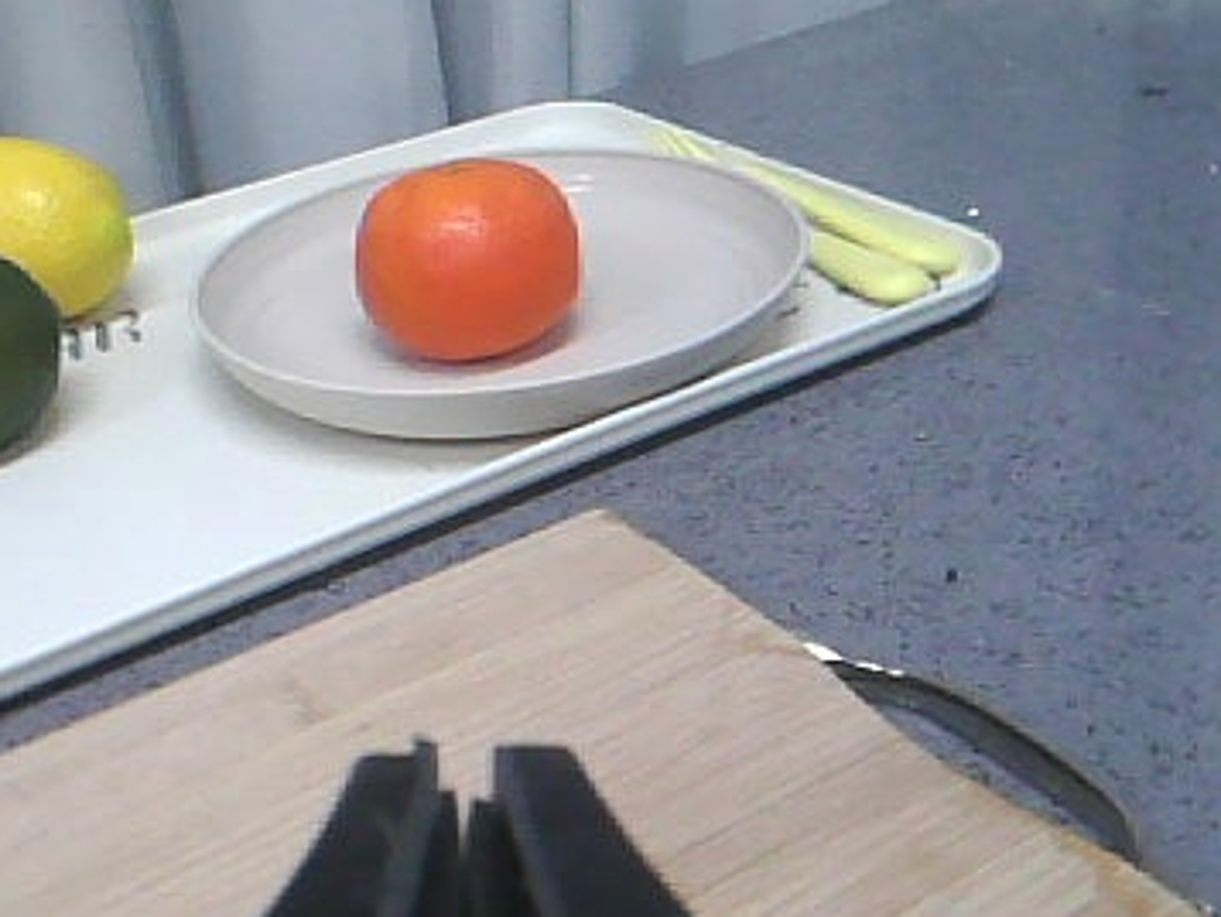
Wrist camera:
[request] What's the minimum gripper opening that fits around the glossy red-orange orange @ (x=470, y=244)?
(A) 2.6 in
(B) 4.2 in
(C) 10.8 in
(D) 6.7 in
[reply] A
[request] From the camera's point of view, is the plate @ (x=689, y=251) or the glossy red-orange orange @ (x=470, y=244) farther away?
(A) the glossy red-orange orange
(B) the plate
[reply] B
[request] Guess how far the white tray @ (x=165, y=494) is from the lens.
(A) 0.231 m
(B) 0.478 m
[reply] B
